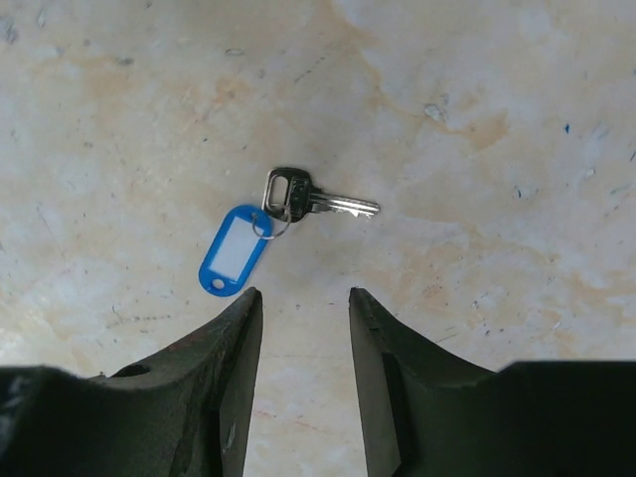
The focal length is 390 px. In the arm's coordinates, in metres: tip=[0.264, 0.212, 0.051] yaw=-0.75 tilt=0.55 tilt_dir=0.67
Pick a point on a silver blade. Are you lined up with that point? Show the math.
Silver blade: pixel (321, 201)
Where the gripper would land: (301, 257)
Error right in the image ≈ 0.009 m
Error up in the image ≈ 0.027 m
Image right, in the arm's axes = (cos(yaw), sin(yaw)) = (cos(-0.75), sin(-0.75)) = (0.732, -0.682)
Image up, in the arm's axes = (-sin(yaw), cos(yaw)) = (0.682, 0.732)
Move = error right × image right + error up × image up = 0.009 × (0.732, -0.682) + 0.027 × (0.682, 0.732) = (0.025, 0.014) m
New position = tip + move = (0.264, 0.212) + (0.025, 0.014) = (0.289, 0.226) m
Length of the move = √(0.025² + 0.014²) = 0.029 m
Lined up (within 0.02 m)? 0.029 ≥ 0.02, so no
